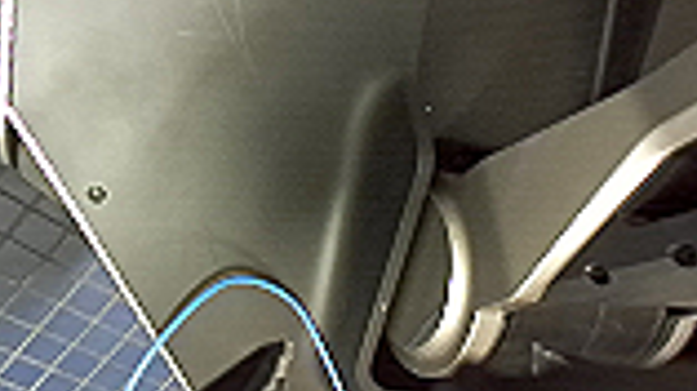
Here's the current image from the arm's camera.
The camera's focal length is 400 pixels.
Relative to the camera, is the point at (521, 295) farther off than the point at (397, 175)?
Nope.

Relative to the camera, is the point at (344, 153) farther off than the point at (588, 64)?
Nope.

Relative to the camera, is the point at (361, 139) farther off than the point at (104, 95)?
Yep.

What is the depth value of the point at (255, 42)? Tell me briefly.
Roughly 0.230 metres from the viewpoint.

